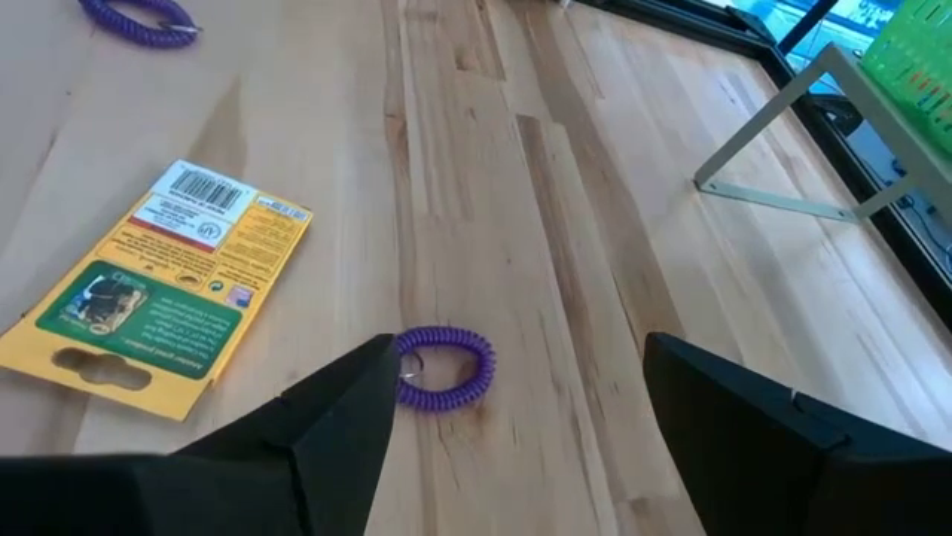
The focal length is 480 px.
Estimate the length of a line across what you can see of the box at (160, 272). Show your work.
Real size ≈ 11.3 cm
Endpoints: (89, 391), (219, 174)
Size in pixels = √((219 − 89)² + (391 − 174)²) = 253 px
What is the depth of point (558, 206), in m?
0.336
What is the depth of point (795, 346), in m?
0.346
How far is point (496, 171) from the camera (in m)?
0.333
